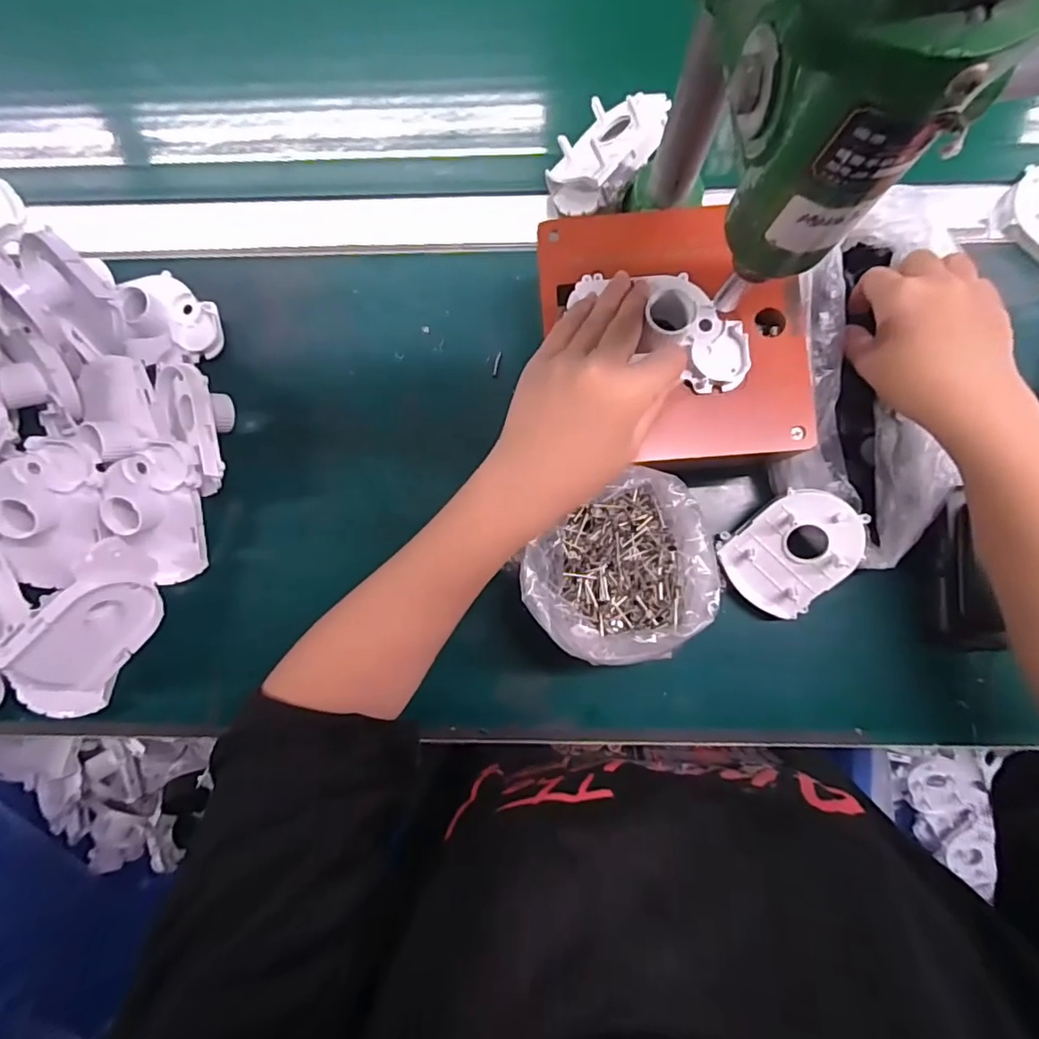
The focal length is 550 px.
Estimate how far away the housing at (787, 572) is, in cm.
35.7
